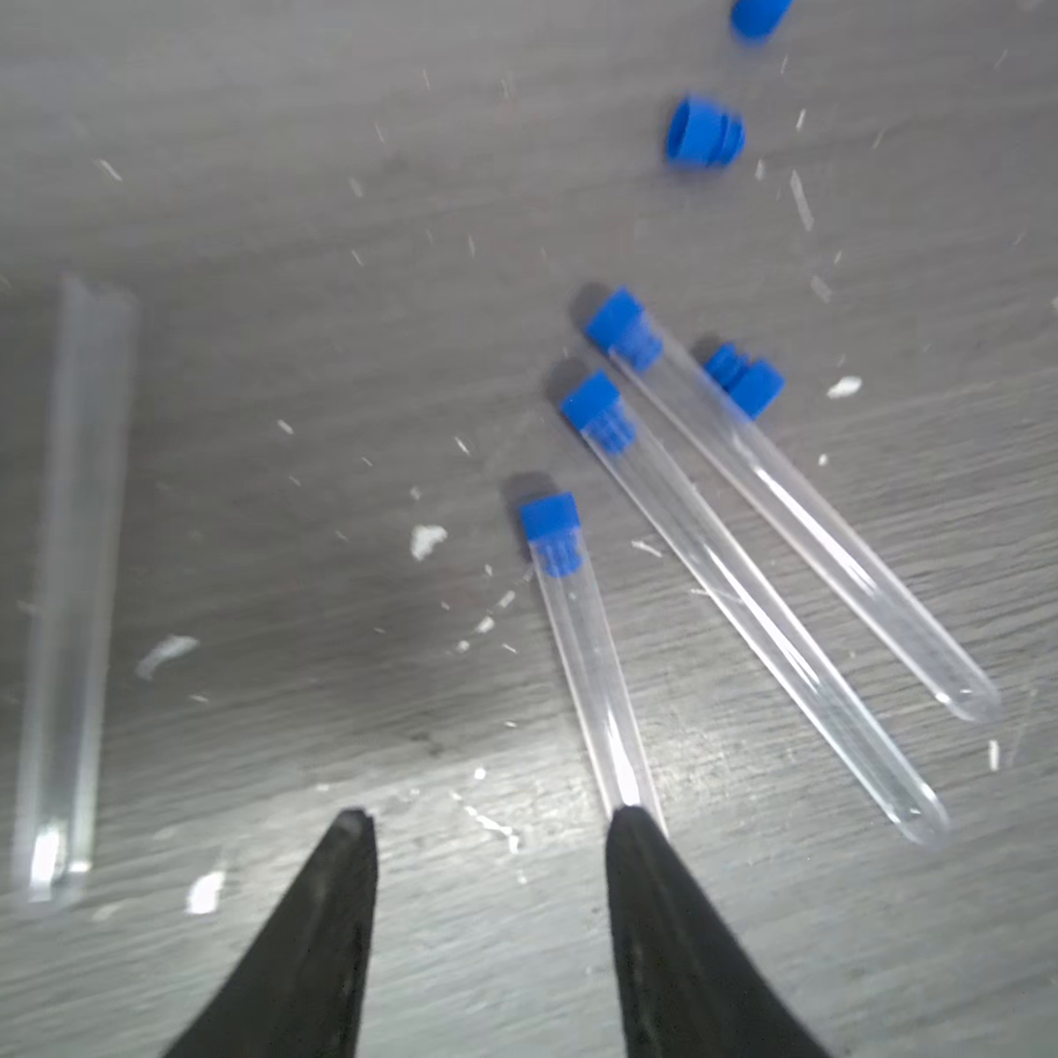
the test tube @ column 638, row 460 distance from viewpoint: 6.9 in
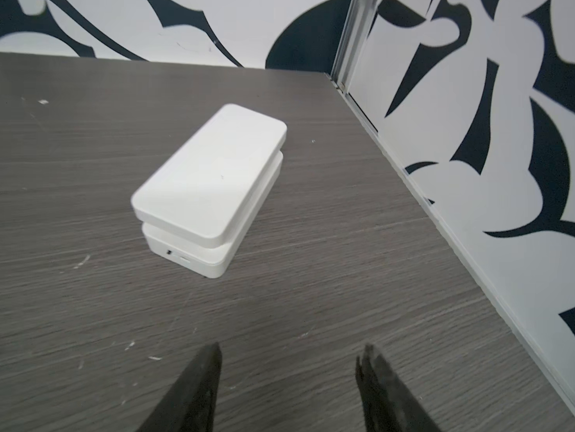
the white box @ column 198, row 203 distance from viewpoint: 7.2 in
